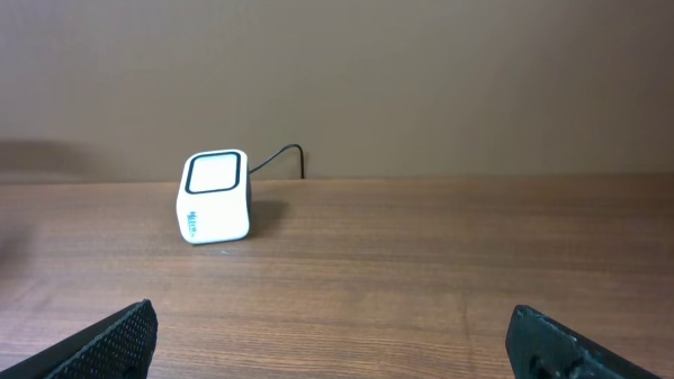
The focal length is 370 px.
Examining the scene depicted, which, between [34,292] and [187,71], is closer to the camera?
[34,292]

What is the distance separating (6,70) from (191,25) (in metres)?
0.353

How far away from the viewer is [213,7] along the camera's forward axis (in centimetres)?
52.9

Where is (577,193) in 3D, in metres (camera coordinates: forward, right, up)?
(0.538, 0.355, -0.007)

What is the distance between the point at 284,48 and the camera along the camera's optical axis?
0.547m

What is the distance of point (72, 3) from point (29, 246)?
0.368m

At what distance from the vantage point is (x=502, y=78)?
0.537 meters

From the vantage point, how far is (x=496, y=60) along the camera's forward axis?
526mm

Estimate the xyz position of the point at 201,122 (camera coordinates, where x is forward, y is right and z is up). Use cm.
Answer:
(61.6, -23.0, 11.5)

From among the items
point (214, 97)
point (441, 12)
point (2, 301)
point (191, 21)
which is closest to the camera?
point (2, 301)

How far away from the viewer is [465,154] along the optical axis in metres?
0.598

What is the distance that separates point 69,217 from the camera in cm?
56.9

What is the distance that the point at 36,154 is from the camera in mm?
679

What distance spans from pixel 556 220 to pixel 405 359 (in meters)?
0.305

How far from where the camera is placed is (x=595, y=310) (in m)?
0.337

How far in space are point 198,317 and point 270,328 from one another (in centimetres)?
7.7

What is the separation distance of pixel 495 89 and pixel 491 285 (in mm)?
311

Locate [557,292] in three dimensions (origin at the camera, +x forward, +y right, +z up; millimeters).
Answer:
(360, 217, -102)

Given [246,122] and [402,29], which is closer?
[402,29]

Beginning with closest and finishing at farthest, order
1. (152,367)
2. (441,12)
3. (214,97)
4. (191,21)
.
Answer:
(152,367), (441,12), (191,21), (214,97)

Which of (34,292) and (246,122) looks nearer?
(34,292)

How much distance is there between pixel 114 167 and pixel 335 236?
1.560ft

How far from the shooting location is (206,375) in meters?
0.298
